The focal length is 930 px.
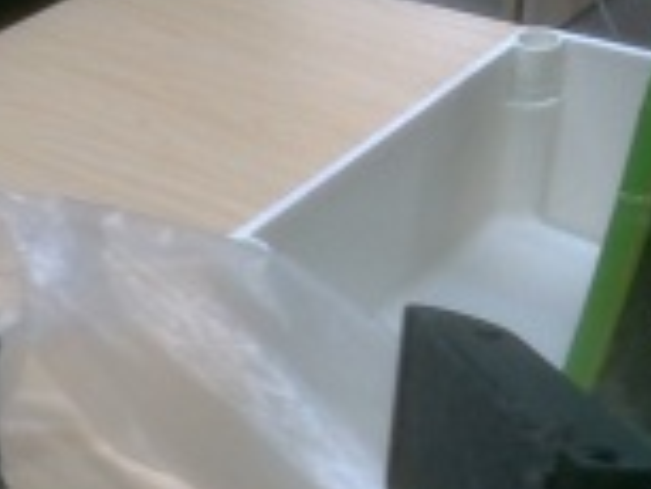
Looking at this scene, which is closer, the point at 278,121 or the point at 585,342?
the point at 585,342

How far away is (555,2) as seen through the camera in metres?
1.934

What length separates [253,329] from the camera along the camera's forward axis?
0.229 meters

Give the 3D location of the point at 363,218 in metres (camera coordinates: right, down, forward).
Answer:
(0.012, -0.009, 0.355)

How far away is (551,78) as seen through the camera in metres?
0.403

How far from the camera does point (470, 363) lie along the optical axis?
92 millimetres

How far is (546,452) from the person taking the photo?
7.8 centimetres

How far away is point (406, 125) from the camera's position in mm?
355

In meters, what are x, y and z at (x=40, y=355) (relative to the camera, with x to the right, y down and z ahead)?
(-0.083, 0.032, 0.260)

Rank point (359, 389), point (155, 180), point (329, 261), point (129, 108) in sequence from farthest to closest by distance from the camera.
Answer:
point (129, 108) → point (155, 180) → point (329, 261) → point (359, 389)

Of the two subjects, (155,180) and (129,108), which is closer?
(155,180)

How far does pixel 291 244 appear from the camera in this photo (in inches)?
12.75

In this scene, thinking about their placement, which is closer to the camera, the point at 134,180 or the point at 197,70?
the point at 134,180

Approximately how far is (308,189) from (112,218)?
0.080 metres

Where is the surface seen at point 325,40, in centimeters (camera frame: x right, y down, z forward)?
(-0.3, -12.5, 59.7)

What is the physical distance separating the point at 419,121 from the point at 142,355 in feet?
0.552

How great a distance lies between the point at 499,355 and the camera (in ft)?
0.307

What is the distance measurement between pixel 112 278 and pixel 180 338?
0.031 m

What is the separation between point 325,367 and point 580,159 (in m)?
0.234

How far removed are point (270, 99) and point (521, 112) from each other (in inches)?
6.81

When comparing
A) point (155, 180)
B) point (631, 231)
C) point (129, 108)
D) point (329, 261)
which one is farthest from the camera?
point (129, 108)

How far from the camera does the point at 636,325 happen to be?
30.1 cm
